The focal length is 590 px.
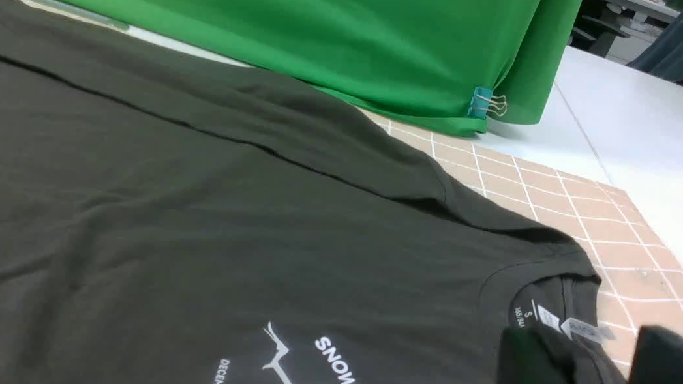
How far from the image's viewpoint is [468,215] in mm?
500

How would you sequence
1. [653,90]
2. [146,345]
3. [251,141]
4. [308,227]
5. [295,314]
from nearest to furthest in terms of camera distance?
[146,345]
[295,314]
[308,227]
[251,141]
[653,90]

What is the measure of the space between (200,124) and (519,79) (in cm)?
35.7

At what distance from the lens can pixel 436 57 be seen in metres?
0.63

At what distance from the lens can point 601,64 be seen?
1226mm

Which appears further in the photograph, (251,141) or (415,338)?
(251,141)

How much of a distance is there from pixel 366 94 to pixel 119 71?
250 millimetres

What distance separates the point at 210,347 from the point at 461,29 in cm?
43.4

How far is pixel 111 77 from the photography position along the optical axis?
525 mm

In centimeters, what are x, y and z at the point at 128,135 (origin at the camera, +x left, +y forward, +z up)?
(16.0, 45.6, 4.2)

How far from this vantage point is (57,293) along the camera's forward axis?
0.31 meters

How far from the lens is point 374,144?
0.54m

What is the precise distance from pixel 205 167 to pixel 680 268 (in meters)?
0.43

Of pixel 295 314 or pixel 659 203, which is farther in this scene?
pixel 659 203

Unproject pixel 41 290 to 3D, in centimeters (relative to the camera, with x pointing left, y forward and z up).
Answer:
(15.2, 30.9, -5.0)

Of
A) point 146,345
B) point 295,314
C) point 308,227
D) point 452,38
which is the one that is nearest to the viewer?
point 146,345

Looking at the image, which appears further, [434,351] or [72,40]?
[72,40]

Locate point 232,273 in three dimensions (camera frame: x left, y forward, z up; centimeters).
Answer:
(6.6, 35.8, -4.9)

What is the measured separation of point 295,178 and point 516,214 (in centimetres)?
19.9

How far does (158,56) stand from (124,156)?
18.8 cm

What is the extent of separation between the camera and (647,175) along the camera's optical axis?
2.398 ft

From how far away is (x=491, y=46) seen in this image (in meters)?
0.61

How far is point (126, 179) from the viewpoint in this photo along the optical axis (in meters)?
0.41
